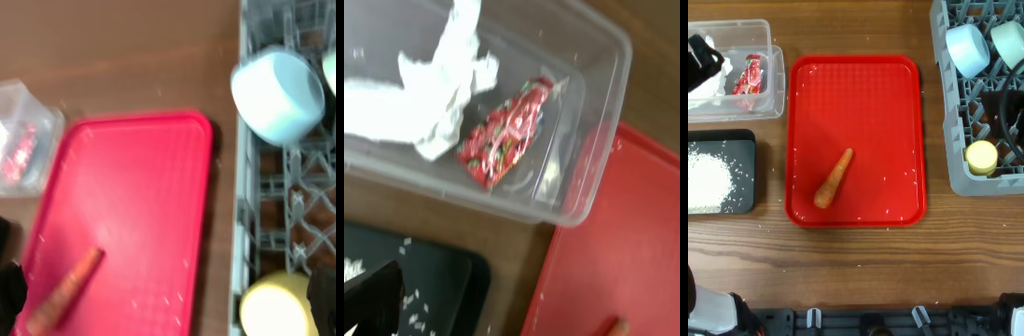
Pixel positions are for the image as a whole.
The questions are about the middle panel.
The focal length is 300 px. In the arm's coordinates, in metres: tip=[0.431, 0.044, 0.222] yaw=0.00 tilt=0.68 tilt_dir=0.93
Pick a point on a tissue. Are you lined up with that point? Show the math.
Tissue: at (431, 94)
Spot straight below the gripper: (450, 216)
Error right in the picture ≈ -0.026 m
Error up in the picture ≈ 0.105 m
Picture right, in the arm's axes = (cos(yaw), sin(yaw)) = (cos(0.00), sin(0.00)) = (1.000, 0.000)
Picture up, in the arm's axes = (-sin(yaw), cos(yaw)) = (0.000, 1.000)
Move = error right * picture right + error up * picture up = -0.026 * (1.000, 0.000) + 0.105 * (0.000, 1.000) = (-0.026, 0.105) m
New position = tip + move = (0.431, 0.044) + (-0.026, 0.105) = (0.405, 0.149) m
Distance to move = sqrt((-0.026)^2 + 0.105^2) = 0.108 m
Lined up (within 0.02 m)? 0.108 >= 0.02, so no
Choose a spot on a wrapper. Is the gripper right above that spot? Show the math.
Wrapper: at (505, 140)
Spot straight below the gripper: (450, 216)
Error right in the picture ≈ 0.051 m
Error up in the picture ≈ 0.078 m
Picture right, in the arm's axes = (cos(yaw), sin(yaw)) = (cos(0.00), sin(0.00)) = (1.000, 0.000)
Picture up, in the arm's axes = (-sin(yaw), cos(yaw)) = (0.000, 1.000)
Move = error right * picture right + error up * picture up = 0.051 * (1.000, 0.000) + 0.078 * (0.000, 1.000) = (0.051, 0.078) m
New position = tip + move = (0.431, 0.044) + (0.051, 0.078) = (0.482, 0.122) m
Distance to move = sqrt(0.051^2 + 0.078^2) = 0.093 m
Lined up (within 0.02 m)? 0.093 >= 0.02, so no
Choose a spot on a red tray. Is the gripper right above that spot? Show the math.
Red tray: at (645, 252)
Spot straight below the gripper: (450, 216)
Error right in the picture ≈ 0.260 m
Error up in the picture ≈ -0.056 m
Picture right, in the arm's axes = (cos(yaw), sin(yaw)) = (cos(0.00), sin(0.00)) = (1.000, 0.000)
Picture up, in the arm's axes = (-sin(yaw), cos(yaw)) = (0.000, 1.000)
Move = error right * picture right + error up * picture up = 0.260 * (1.000, 0.000) + (-0.056) * (0.000, 1.000) = (0.260, -0.056) m
New position = tip + move = (0.431, 0.044) + (0.260, -0.056) = (0.691, -0.012) m
Distance to move = sqrt(0.260^2 + (-0.056)^2) = 0.266 m
Lined up (within 0.02 m)? 0.266 >= 0.02, so no
